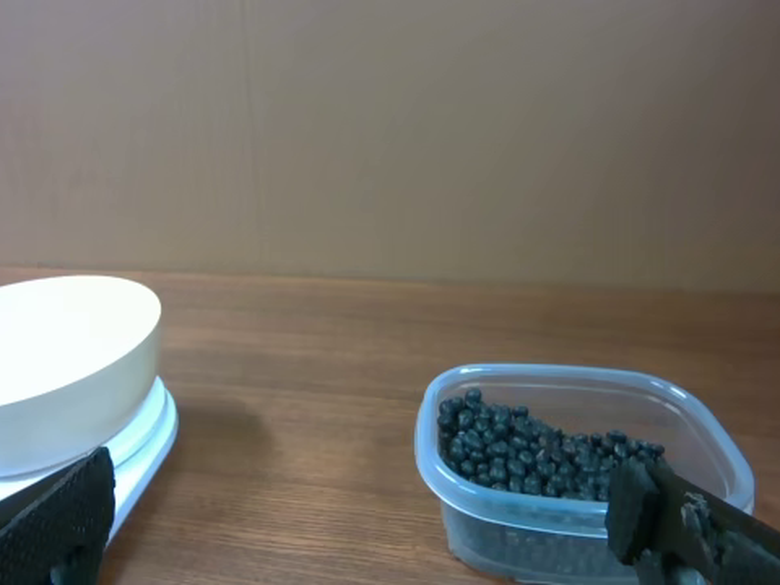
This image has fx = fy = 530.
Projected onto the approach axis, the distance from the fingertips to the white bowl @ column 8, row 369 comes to 24.4 centimeters.
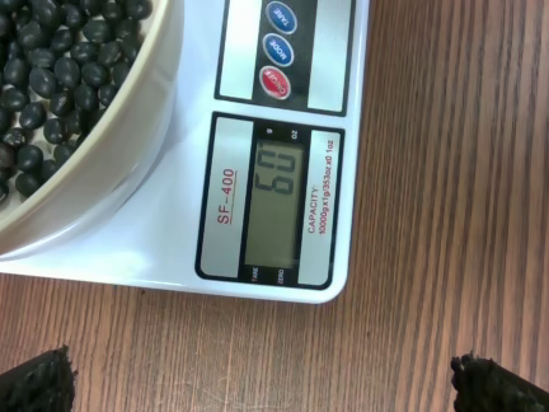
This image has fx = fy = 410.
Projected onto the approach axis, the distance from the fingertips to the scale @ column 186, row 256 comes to 7.1 centimeters.
